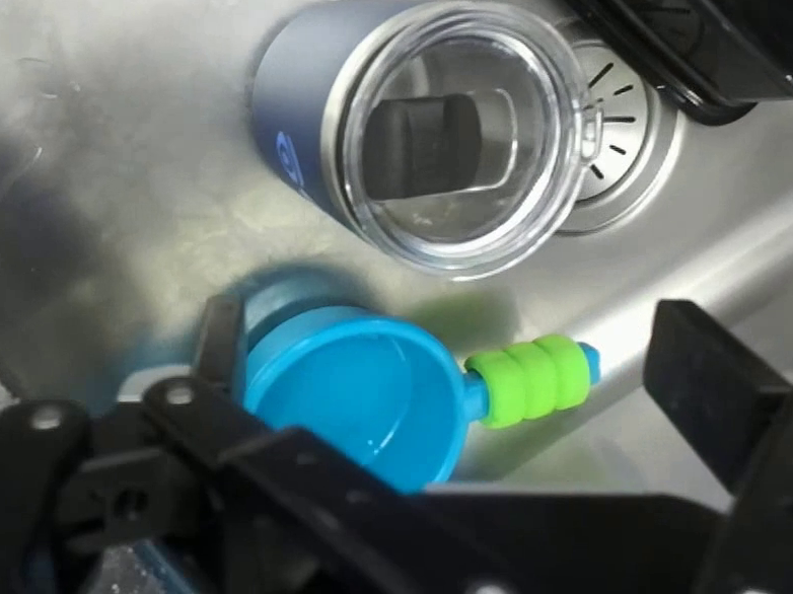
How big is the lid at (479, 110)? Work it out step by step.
Real span: about 9.0 cm
Endpoints: (401, 259), (531, 14)
Span in the image = sqrt((531 - 401)^2 + (259 - 14)^2) = 277 px
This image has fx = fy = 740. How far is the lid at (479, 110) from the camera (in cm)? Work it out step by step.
Distance = focal length * real span / span in the image = 740 * 9.0 / 277 = 24.0 cm
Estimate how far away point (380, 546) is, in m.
0.08
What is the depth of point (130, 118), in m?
0.31
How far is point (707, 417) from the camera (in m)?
0.14
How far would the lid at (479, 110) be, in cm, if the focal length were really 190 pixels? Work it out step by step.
Distance = focal length * real span / span in the image = 190 * 9.0 / 277 = 6.2 cm
